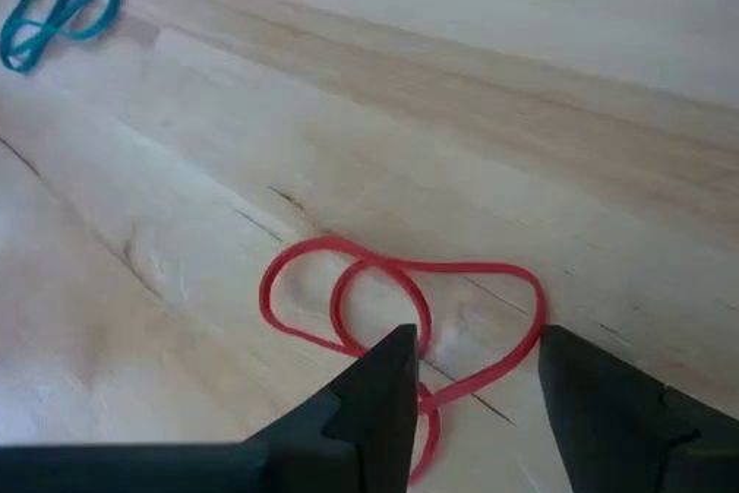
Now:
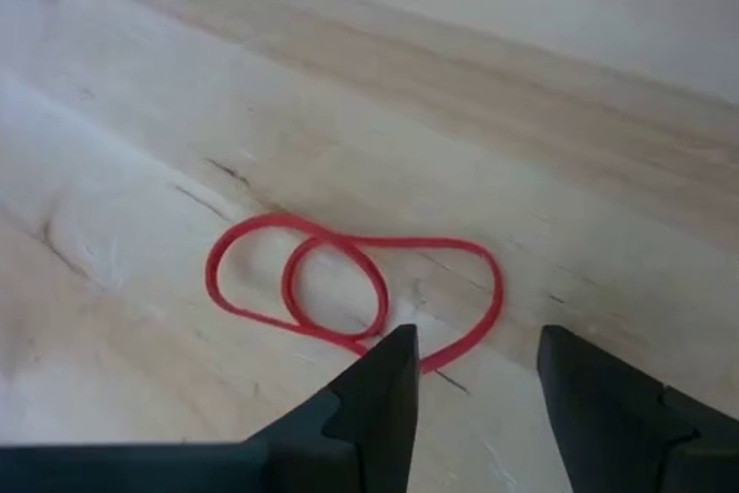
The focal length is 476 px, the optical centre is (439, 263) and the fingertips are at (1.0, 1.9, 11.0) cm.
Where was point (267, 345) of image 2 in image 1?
[314, 365]
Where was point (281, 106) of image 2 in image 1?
[338, 134]
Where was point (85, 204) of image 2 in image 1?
[160, 227]
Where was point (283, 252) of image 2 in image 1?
[333, 275]
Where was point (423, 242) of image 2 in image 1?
[469, 266]
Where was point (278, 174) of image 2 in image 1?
[333, 200]
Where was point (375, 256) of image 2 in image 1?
[421, 280]
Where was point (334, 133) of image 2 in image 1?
[387, 161]
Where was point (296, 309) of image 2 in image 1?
[342, 330]
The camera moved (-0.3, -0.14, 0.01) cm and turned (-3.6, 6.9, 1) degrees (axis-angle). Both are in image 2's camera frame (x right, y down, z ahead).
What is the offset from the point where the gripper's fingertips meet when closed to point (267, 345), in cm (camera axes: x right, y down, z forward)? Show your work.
In image 1: (314, 365)
Lens distortion: small, but there's too little parallax to triangulate reliably
Estimated depth ~ 12.8 cm
Right of the camera = (x - centre x) * depth / focal length = (267 - 439) * 12.8 / 476 = -4.6 cm
Down from the camera = (y - centre y) * depth / focal length = (345 - 263) * 12.8 / 476 = 2.2 cm
From the fingertips = (right, down, depth) - fingertips = (-4.6, 2.2, 12.8) - (1.0, 1.9, 11.0) = (-5.6, 0.3, 1.8) cm
Between the fingers? no
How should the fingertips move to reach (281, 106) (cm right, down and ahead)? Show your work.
In image 1: (338, 134)
Lens distortion: small
Without the rotation = (338, 134) rotated by (3.6, -6.9, -1) degrees = (271, 99)
Disparity in x = 271 - 281 = -10 px
Pixels from centre = 271 - 439 = -168 px
Depth = (focal length * move right - pixels from centre * move ahead) / disparity = (476 * (-0.3) - (-168) * 0.01) / (-10) = (-142.8 - (-1.68)) / (-10) = -141.12 / (-10) = 14.1 cm
Right of the camera = (x - centre x) * depth / focal length = (281 - 439) * 14.1 / 476 = -4.7 cm
Down from the camera = (y - centre y) * depth / focal length = (106 - 263) * 14.1 / 476 = -4.7 cm
From the fingertips = (right, down, depth) - fingertips = (-4.7, -4.7, 14.1) - (1.0, 1.9, 11.0) = (-5.7, -6.6, 3.1) cm
Between the fingers? no
